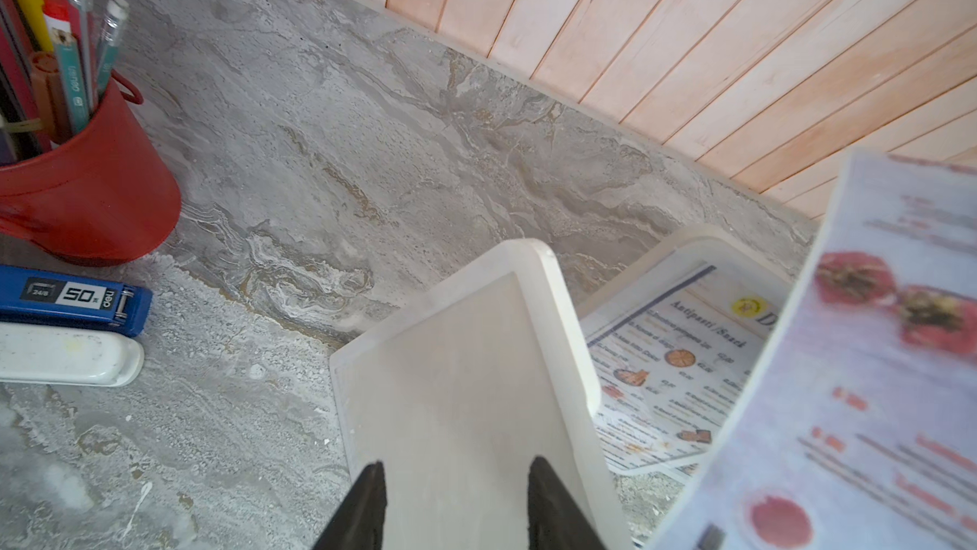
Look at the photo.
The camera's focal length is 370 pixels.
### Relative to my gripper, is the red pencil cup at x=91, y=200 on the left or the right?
Left

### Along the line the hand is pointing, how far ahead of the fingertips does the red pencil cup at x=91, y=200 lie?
133 millimeters

